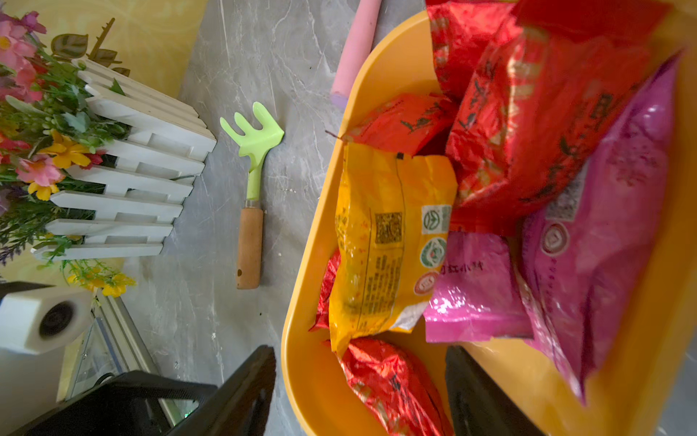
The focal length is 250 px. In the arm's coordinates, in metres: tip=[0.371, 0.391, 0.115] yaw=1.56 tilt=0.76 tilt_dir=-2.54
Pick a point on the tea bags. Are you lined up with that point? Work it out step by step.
Tea bags: at (392, 242)
Going straight down, the gripper lands at: (388, 335)
Gap right in the image ≈ 0.013 m
Gap up in the image ≈ 0.043 m
Image right, in the arm's axes = (cos(yaw), sin(yaw)) = (cos(1.56), sin(1.56)) = (0.011, 1.000)
Image up, in the arm's axes = (-sin(yaw), cos(yaw)) = (-1.000, 0.011)
Move = gap right × image right + gap up × image up = 0.013 × (0.011, 1.000) + 0.043 × (-1.000, 0.011) = (-0.043, 0.013) m
New position = tip + move = (0.371, 0.391) + (-0.043, 0.013) = (0.328, 0.404) m
Length of the move = √((-0.043)² + 0.013²) = 0.045 m
Lined up (within 0.02 m)? 0.045 ≥ 0.02, so no
